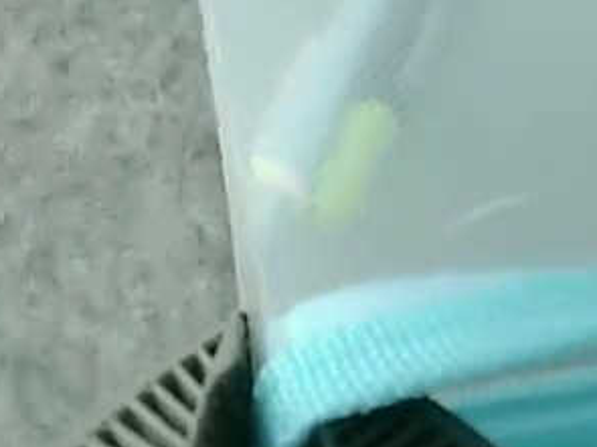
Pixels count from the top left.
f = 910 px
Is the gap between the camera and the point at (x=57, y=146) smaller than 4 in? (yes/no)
No

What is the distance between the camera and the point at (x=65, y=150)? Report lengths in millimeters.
210 mm

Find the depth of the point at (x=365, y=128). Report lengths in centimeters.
19.1 cm

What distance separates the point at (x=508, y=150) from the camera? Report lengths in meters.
0.183 m

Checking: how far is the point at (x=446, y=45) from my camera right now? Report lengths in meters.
0.195 m

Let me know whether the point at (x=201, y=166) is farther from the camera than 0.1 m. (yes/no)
Yes

